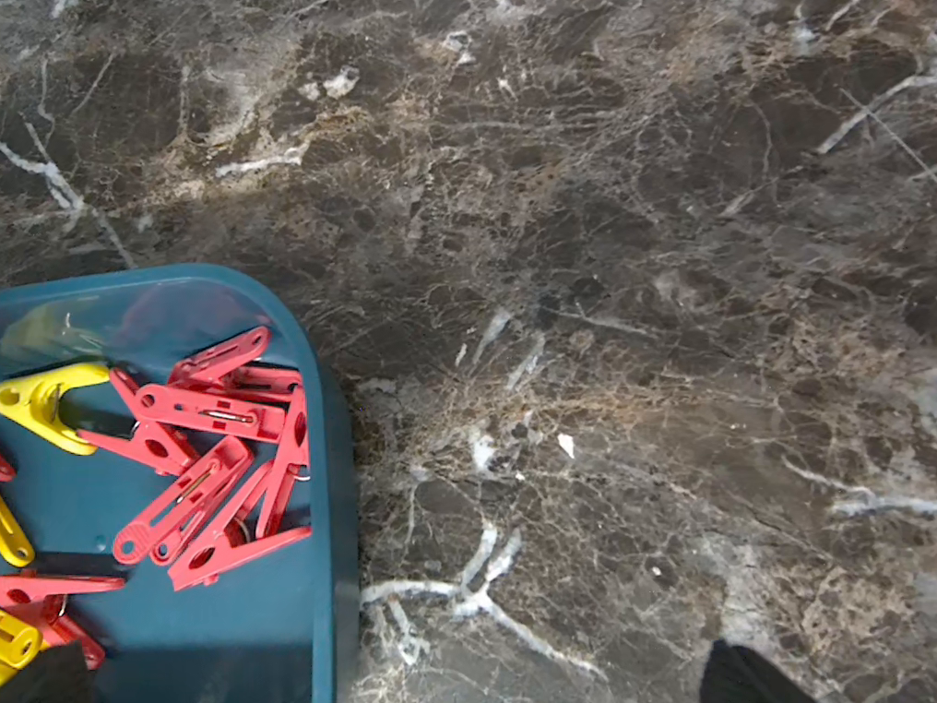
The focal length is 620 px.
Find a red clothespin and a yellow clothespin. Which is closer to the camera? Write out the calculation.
Red clothespin: pixel (152, 537), depth ≈ 24.2 cm
Yellow clothespin: pixel (23, 399), depth ≈ 26.7 cm
Depths: 24.2 < 26.7
Answer: red clothespin
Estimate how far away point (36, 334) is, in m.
0.241
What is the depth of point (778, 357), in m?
0.216
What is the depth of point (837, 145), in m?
0.227
